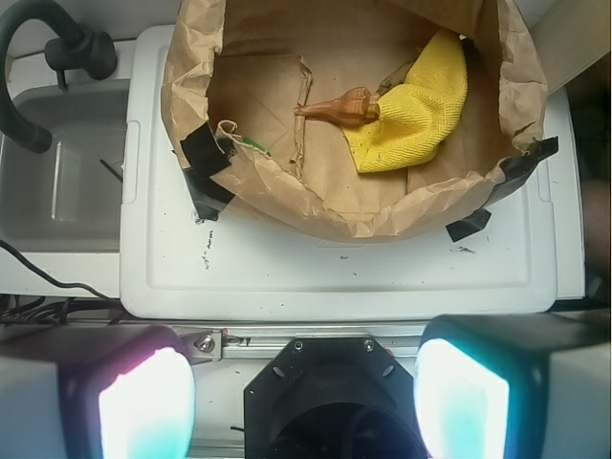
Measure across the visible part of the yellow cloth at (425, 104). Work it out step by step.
True span ≈ 12.6 cm
Opposite edges: (359, 171), (465, 64)
Span in pixels = sqrt((465 - 359)^2 + (171 - 64)^2) = 151 px
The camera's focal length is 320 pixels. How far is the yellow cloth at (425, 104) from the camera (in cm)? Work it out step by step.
Distance from the camera = focal length * true span / span in pixels = 320 * 12.6 / 151 = 26.7 cm
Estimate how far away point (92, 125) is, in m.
0.315
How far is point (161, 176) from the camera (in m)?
0.303
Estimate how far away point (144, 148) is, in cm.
30.5
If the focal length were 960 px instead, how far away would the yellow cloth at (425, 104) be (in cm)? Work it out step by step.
Distance from the camera = focal length * true span / span in pixels = 960 * 12.6 / 151 = 80.1 cm
